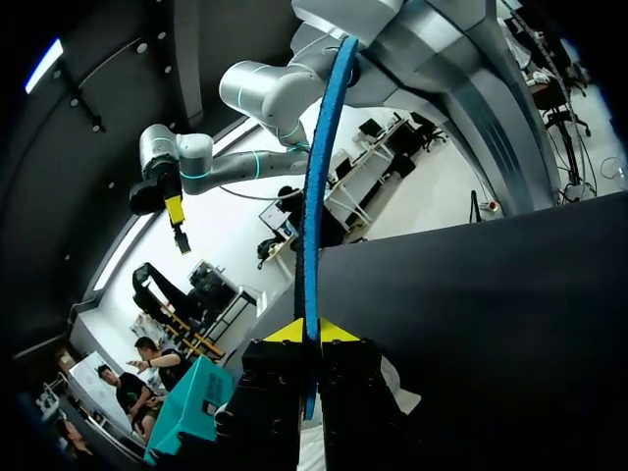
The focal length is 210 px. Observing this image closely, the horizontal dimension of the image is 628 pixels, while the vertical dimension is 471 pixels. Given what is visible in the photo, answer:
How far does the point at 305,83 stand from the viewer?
30.2 centimetres

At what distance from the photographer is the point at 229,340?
2.859m

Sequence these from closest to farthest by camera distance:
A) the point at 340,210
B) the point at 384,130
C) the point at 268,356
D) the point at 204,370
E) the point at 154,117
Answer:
the point at 268,356 < the point at 204,370 < the point at 154,117 < the point at 340,210 < the point at 384,130

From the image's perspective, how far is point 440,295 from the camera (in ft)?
0.867

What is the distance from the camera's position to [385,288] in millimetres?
393

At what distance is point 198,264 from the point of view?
8.194 feet

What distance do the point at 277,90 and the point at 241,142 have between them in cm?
343.2

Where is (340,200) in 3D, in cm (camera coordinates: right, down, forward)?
(45.5, -65.9, 336.9)

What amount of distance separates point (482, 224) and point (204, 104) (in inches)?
146.41

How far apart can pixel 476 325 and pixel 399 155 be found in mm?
3731

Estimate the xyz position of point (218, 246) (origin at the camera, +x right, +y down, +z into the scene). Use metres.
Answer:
(-1.412, 0.094, 2.891)

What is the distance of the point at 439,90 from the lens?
0.348 m

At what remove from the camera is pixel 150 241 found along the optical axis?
100.13 inches

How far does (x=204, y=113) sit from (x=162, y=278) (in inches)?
101.67

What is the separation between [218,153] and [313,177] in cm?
353.8

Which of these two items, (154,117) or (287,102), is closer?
(287,102)

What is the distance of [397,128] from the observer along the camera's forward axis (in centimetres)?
357.0

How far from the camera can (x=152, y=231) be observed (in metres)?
2.570

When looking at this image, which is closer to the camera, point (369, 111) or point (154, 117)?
point (154, 117)

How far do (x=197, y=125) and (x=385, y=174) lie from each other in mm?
3679

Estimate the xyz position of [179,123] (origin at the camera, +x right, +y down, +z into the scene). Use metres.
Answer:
(-2.052, -1.807, 2.320)

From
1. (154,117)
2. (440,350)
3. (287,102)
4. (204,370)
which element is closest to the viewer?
(440,350)

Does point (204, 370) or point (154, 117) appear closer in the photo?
point (204, 370)
